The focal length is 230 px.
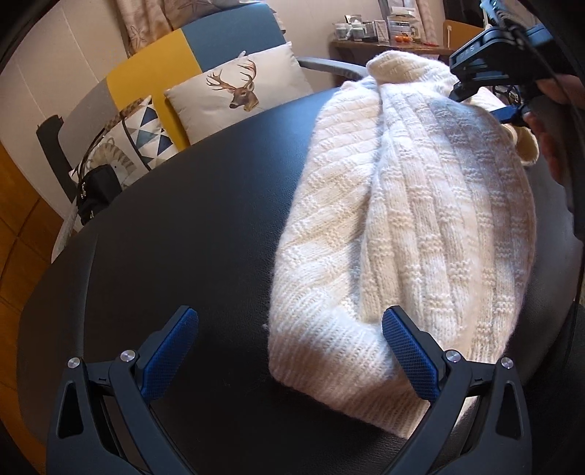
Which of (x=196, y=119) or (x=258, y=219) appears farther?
(x=196, y=119)

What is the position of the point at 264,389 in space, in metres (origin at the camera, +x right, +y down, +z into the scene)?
(-0.018, 0.110, 0.145)

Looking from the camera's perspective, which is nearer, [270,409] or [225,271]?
[270,409]

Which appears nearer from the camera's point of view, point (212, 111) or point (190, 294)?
point (190, 294)

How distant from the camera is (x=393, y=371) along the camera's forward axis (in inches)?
3.48

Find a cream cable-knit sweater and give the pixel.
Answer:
(402, 205)

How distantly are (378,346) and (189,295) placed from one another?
0.604ft

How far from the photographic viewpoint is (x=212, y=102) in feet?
2.103

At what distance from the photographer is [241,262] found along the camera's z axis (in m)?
0.217

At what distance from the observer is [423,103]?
0.153 meters

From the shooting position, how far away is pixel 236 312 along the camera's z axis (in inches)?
7.44

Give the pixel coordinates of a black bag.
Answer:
(97, 194)

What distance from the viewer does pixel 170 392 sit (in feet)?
0.507

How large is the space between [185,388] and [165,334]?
0.384 feet

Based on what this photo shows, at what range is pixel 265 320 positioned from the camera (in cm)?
17.8

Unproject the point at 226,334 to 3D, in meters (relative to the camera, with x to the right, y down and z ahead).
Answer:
(-0.053, 0.078, 0.179)

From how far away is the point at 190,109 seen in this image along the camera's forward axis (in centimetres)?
62.8

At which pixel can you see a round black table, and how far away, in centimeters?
(176, 238), 25.9 centimeters

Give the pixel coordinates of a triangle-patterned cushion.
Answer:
(143, 132)

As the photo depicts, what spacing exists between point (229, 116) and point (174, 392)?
805 millimetres

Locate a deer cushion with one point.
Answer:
(238, 88)

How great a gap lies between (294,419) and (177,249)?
0.727ft
